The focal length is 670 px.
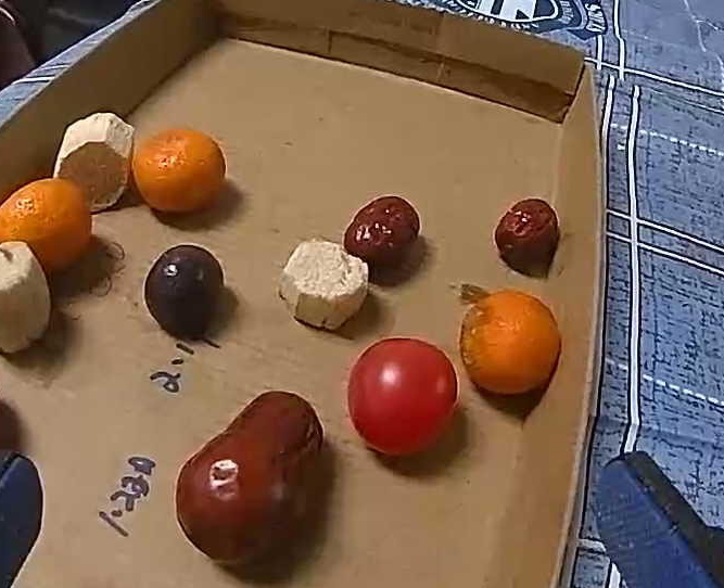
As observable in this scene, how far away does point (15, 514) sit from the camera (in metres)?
0.093

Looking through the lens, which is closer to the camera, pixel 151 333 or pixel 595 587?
pixel 595 587

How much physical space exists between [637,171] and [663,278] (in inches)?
2.83

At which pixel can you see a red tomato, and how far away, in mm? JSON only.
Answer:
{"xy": [402, 395], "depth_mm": 172}

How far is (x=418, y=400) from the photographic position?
17.2 centimetres

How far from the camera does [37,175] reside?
23.4 cm

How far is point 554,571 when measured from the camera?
0.132 meters

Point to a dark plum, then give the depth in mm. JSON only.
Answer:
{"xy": [185, 289], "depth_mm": 194}

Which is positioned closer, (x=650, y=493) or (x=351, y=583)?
(x=650, y=493)

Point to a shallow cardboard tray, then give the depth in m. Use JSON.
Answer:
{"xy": [572, 314], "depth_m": 0.199}

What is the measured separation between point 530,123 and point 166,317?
0.669ft

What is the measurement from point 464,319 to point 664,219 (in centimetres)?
12.3

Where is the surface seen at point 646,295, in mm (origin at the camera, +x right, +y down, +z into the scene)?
(111, 2, 244)

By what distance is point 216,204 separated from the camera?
0.245m

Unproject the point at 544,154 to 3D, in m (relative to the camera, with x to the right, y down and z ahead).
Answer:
(0.084, -0.063, 0.295)

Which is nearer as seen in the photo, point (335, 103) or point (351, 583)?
point (351, 583)

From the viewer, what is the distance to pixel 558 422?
173 mm

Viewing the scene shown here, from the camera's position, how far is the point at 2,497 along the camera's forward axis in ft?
0.292

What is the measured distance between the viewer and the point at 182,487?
147 mm

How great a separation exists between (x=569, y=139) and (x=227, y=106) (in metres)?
0.156

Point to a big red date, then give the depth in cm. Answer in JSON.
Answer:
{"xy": [253, 478], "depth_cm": 14.7}
